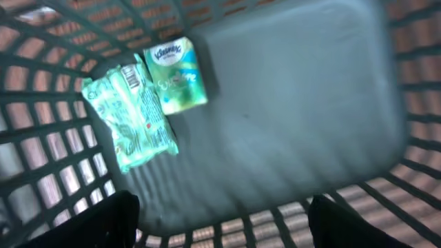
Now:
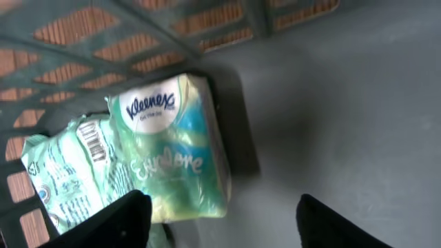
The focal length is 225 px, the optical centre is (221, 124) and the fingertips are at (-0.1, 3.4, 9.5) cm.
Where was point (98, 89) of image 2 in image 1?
[133, 48]
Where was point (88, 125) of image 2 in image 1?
[128, 67]
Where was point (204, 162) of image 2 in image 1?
[196, 75]
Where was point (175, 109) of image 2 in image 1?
[181, 52]
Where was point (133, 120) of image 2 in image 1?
[159, 60]
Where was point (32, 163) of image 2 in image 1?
[91, 92]
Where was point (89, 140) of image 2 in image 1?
[128, 76]
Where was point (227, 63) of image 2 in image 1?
[200, 34]
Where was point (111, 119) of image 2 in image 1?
[143, 63]
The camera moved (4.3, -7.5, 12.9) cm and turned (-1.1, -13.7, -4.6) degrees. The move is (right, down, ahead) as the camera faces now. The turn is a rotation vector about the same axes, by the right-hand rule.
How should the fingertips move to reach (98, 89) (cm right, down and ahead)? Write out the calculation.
In image 1: (133, 48)
Lens distortion: small
With the camera's turn undone = (133, 48) rotated by (1.1, 13.7, 4.6) degrees = (196, 43)
Shift in x = 196 - 98 = 98 px
Pixels from centre = 196 - 221 = -25 px
Depth = (focal length * move right - pixels from centre * move ahead) / shift = (225 * 4.3 - (-25) * 12.9) / 98 = (967.5 - (-322.5)) / 98 = 1290 / 98 = 13.2 cm
Right of the camera = (x - centre x) * depth / focal length = (98 - 221) * 13.2 / 225 = -7.2 cm
Down from the camera = (y - centre y) * depth / focal length = (89 - 124) * 13.2 / 225 = -2.1 cm
Offset = (right, down, depth) - fingertips = (-7.2, -2.1, 13.2) - (-0.1, 3.4, 9.5) = (-7.1, -5.5, 3.7) cm
Between the fingers? no
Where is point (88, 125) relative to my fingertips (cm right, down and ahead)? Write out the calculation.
In image 1: (128, 67)
Lens distortion: small
With the camera's turn undone = (128, 67) rotated by (1.1, 13.7, 4.6) degrees = (191, 61)
Shift in x = 191 - 88 = 103 px
Pixels from centre = 191 - 221 = -30 px
Depth = (focal length * move right - pixels from centre * move ahead) / shift = (225 * 4.3 - (-30) * 12.9) / 103 = (967.5 - (-387)) / 103 = 1354.5 / 103 = 13.2 cm
Right of the camera = (x - centre x) * depth / focal length = (88 - 221) * 13.2 / 225 = -7.8 cm
Down from the camera = (y - centre y) * depth / focal length = (125 - 124) * 13.2 / 225 = 0.1 cm
Offset = (right, down, depth) - fingertips = (-7.8, 0.1, 13.2) - (-0.1, 3.4, 9.5) = (-7.7, -3.3, 3.7) cm
Between the fingers? no
